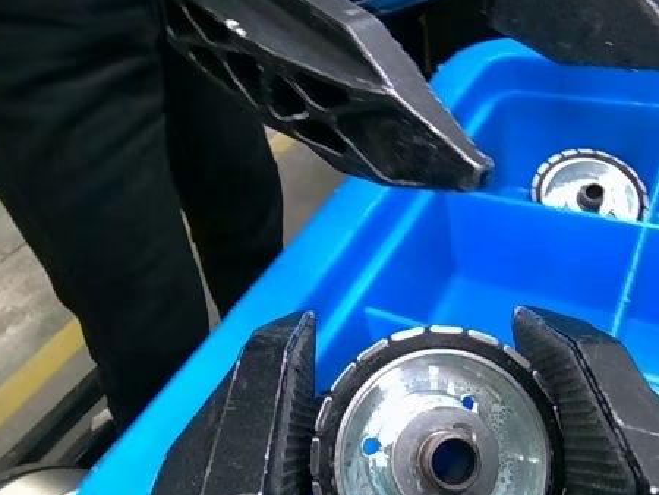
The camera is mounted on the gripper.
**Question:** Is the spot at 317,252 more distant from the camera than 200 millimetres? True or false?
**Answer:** False.

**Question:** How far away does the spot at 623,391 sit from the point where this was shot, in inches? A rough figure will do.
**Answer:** 3 inches.

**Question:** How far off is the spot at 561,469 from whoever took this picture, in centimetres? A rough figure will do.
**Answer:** 8 centimetres.

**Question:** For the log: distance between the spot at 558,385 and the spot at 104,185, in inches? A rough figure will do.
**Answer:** 19 inches.

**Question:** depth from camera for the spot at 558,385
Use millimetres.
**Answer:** 79 millimetres.

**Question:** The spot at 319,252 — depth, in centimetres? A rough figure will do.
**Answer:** 14 centimetres.

